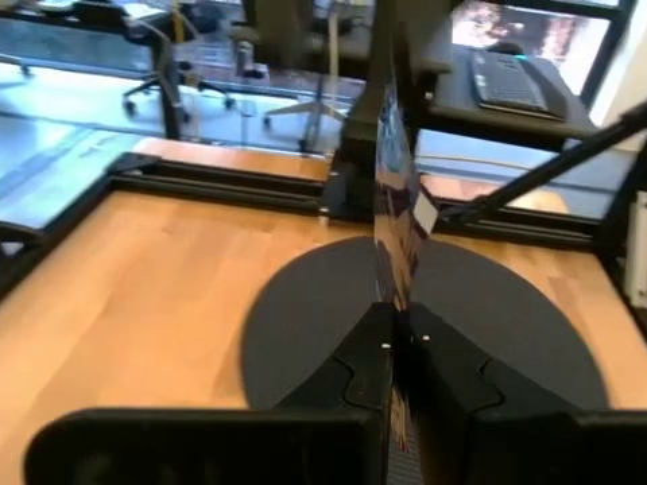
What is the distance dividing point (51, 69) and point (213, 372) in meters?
3.938

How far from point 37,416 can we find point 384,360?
0.414 meters

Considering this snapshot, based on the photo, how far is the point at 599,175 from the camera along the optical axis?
2611 mm

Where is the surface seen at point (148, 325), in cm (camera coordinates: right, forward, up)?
(-17.9, 46.5, -8.6)

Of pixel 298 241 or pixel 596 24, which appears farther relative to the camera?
pixel 596 24

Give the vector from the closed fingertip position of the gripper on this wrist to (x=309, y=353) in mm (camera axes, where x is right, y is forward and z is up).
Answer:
(-33, 335, -92)

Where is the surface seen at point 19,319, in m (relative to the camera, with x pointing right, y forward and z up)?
(-0.304, 0.460, -0.078)

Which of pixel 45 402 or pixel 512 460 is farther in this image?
pixel 45 402

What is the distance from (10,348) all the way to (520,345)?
51.5cm

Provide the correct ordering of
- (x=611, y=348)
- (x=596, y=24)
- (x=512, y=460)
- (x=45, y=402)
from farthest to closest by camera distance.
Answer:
1. (x=596, y=24)
2. (x=611, y=348)
3. (x=45, y=402)
4. (x=512, y=460)

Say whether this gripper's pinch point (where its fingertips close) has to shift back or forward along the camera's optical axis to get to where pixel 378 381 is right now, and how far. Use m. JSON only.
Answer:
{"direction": "back", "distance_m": 0.043}

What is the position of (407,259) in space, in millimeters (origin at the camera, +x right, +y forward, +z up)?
(22, 110, -4)

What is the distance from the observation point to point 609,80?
278.3 cm

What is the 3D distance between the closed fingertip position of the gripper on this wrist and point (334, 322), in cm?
37.6

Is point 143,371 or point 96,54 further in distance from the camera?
point 96,54

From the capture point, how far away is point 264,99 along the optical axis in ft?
10.297

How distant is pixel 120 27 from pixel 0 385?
1676mm

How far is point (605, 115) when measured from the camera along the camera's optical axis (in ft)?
9.151

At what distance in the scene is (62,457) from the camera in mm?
38

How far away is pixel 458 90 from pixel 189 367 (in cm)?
81.8

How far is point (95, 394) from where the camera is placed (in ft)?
1.311

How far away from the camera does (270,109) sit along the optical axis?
295.5cm

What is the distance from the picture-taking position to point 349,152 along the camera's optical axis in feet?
1.945

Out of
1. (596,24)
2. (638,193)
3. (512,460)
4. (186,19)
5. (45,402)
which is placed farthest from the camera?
(596,24)

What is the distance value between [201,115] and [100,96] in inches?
36.76

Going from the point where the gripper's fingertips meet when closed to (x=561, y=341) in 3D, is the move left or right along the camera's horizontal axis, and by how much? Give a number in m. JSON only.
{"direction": "right", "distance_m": 0.253}

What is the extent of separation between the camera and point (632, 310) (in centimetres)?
52.8
